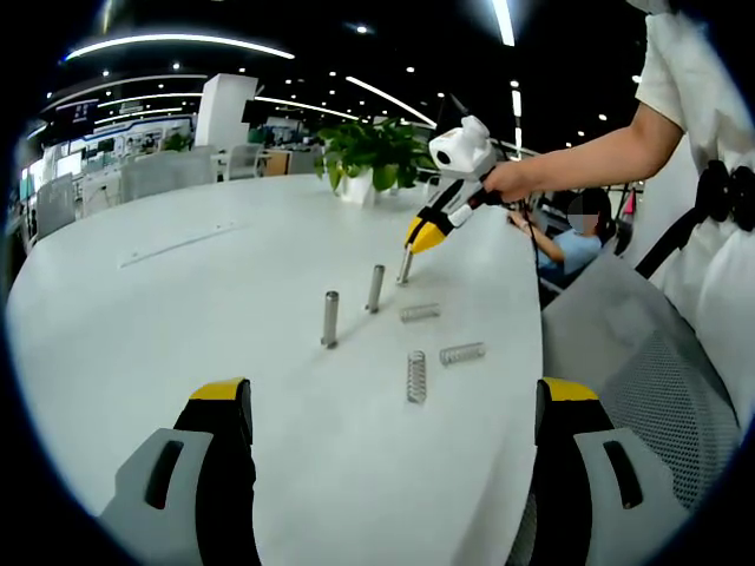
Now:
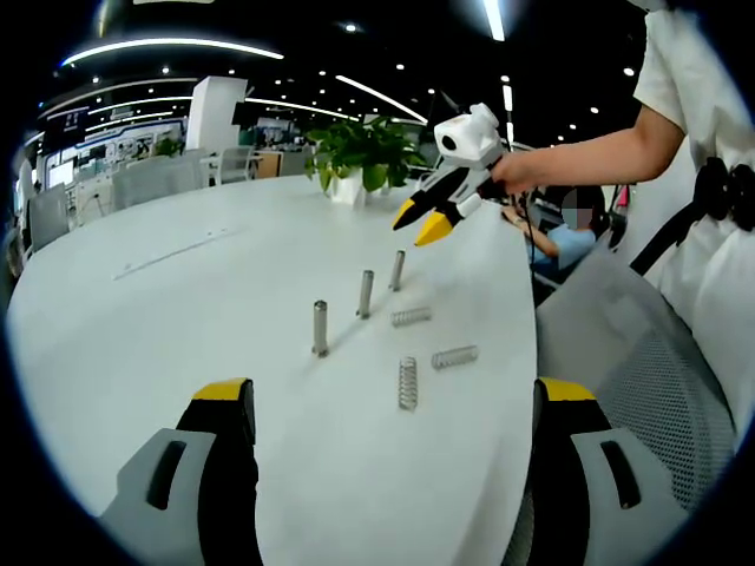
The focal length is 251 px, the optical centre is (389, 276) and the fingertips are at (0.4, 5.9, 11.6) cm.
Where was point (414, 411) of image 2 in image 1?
[423, 405]
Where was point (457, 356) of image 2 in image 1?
[464, 352]
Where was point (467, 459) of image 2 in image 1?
[473, 455]
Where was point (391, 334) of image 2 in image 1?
[399, 329]
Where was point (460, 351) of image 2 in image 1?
[468, 348]
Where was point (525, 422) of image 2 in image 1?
[529, 422]
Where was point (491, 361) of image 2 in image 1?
[498, 358]
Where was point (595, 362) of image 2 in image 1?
[599, 365]
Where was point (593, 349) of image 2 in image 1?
[598, 351]
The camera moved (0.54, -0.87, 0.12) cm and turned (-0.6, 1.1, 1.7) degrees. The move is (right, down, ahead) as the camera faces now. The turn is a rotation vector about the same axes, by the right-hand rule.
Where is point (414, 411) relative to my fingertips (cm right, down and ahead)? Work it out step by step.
In image 1: (423, 405)
Lens distortion: too large to triangulate
Depth ≈ 18.8 cm
Right of the camera ≈ 2.2 cm
Down from the camera ≈ 11.4 cm
From the fingertips = (right, down, depth) - fingertips = (2.2, 11.4, 18.8) - (0.4, 5.9, 11.6) = (1.8, 5.5, 7.2) cm
Would closing now pinch that exact spot? no
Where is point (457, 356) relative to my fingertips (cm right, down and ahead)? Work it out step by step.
In image 1: (464, 352)
Lens distortion: small
Corrected for the turn = (464, 352) rotated by (0.6, -1.1, -1.7) degrees = (461, 347)
Disparity in y = 347 - 356 = -9 px, too small to triangulate
Depth ≈ 24.7 cm
Right of the camera ≈ 7.1 cm
Down from the camera ≈ 8.4 cm
From the fingertips = (right, down, depth) - fingertips = (7.1, 8.4, 24.7) - (0.4, 5.9, 11.6) = (6.7, 2.5, 13.1) cm
Would closing now pinch that exact spot? no
